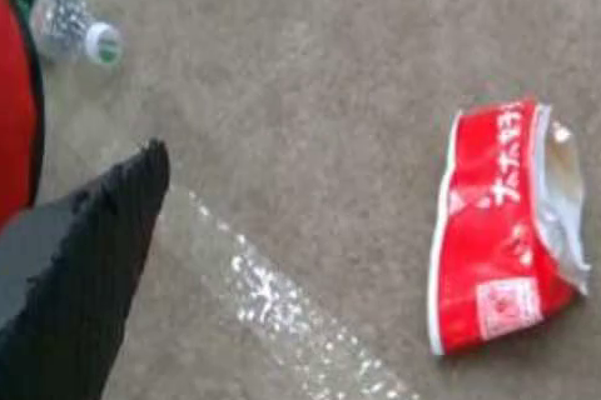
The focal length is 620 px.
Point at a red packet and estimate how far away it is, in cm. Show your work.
Position in the image: (508, 266)
Endpoints: (499, 105), (509, 331)
Apparent size = sqrt((509 - 499)^2 + (331 - 105)^2) = 226 px
True size: about 14.4 cm
Distance from the camera = focal length * true size / apparent size = 620 * 14.4 / 226 = 39.5 cm
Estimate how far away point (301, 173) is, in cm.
49.8
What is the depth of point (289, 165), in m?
0.506
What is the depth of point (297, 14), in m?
0.634
